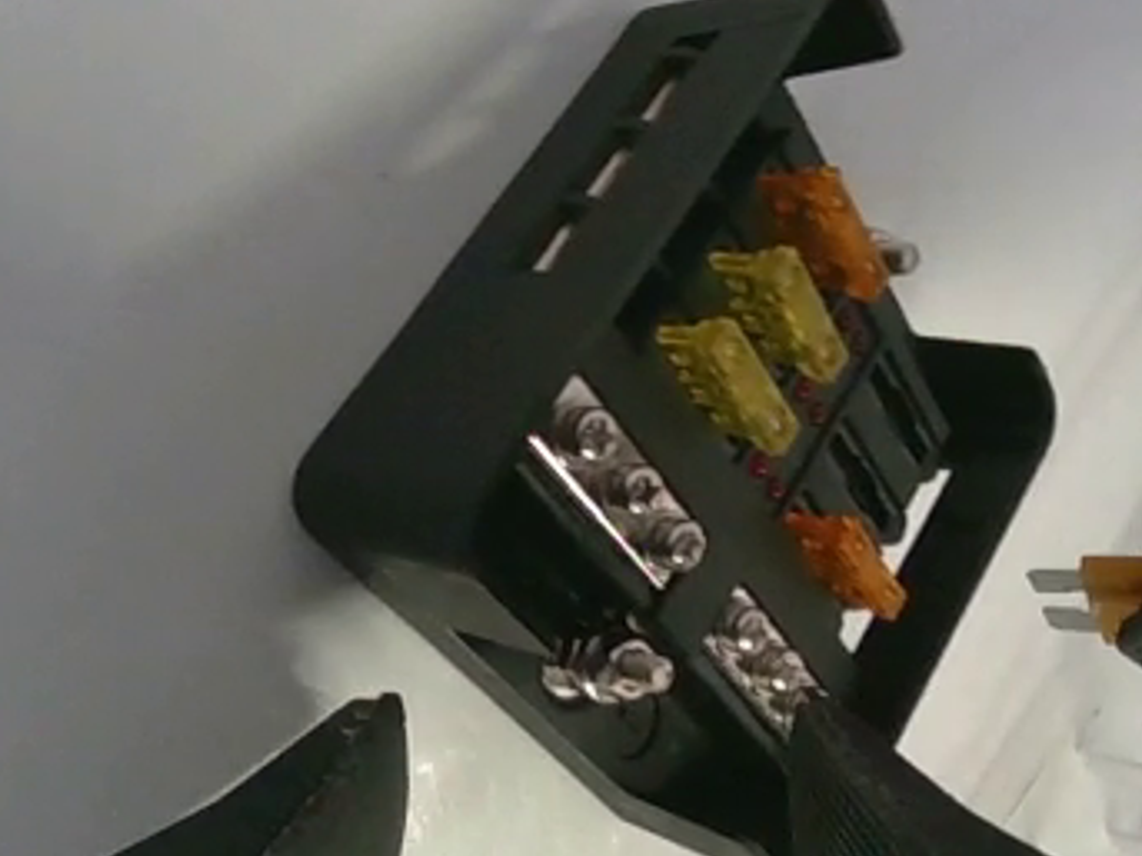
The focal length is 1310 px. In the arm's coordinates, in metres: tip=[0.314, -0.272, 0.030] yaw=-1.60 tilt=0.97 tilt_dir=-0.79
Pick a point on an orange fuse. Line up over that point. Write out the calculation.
Orange fuse: at (1137, 584)
Spot straight below the gripper: (472, 686)
Gap right in the picture ≈ 0.047 m
Gap up in the picture ≈ 0.015 m
Picture right, in the arm's axes = (cos(yaw), sin(yaw)) = (cos(-1.60), sin(-1.60)) = (-0.029, -1.000)
Picture up, in the arm's axes = (-sin(yaw), cos(yaw)) = (1.000, -0.029)
Move = gap right × picture right + gap up × picture up = 0.047 × (-0.029, -1.000) + 0.015 × (1.000, -0.029) = (0.014, -0.047) m
New position = tip + move = (0.314, -0.272) + (0.014, -0.047) = (0.328, -0.319) m
Length of the move = √(0.014² + (-0.047)²) = 0.049 m
Lined up before the move (within 0.02 m)? 0.049 ≥ 0.02, so no
